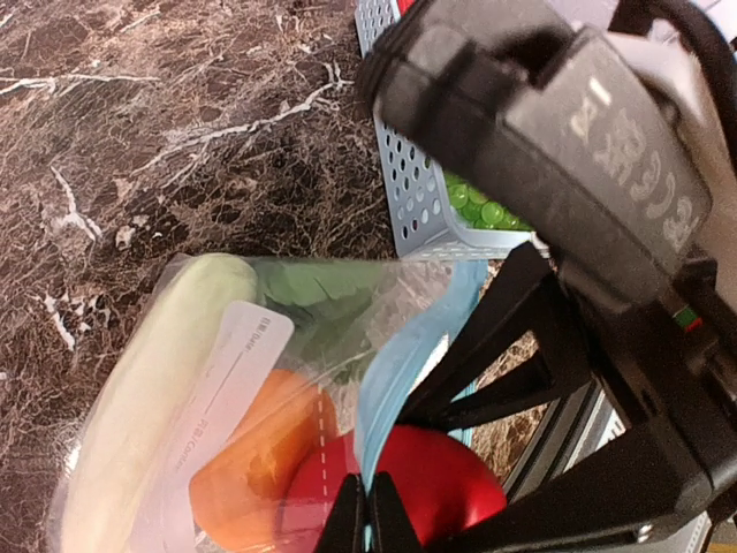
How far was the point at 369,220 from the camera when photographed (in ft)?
0.951

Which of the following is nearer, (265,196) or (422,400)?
(422,400)

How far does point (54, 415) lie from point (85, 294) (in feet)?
0.259

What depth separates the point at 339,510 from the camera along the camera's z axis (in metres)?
0.072

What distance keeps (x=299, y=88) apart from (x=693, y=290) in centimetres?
30.6

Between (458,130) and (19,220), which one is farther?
(19,220)

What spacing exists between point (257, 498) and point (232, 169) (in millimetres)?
212

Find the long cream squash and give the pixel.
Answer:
(150, 393)

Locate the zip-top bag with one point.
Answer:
(386, 287)

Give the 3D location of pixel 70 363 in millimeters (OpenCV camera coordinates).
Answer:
(-175, 52, 193)

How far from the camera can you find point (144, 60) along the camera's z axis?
254 millimetres

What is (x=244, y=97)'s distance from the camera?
0.278 m

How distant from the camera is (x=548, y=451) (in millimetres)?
299

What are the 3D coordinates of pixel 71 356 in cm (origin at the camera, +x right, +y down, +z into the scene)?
(-17.5, 4.8, 19.4)

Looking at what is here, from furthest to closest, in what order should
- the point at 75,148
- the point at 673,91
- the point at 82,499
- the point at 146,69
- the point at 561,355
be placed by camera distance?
the point at 146,69, the point at 75,148, the point at 82,499, the point at 561,355, the point at 673,91

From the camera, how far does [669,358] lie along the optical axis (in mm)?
64

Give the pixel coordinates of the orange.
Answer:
(248, 467)

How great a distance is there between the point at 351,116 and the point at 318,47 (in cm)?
8.2

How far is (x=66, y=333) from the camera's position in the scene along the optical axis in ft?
0.641

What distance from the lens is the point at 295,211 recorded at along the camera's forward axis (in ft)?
0.887
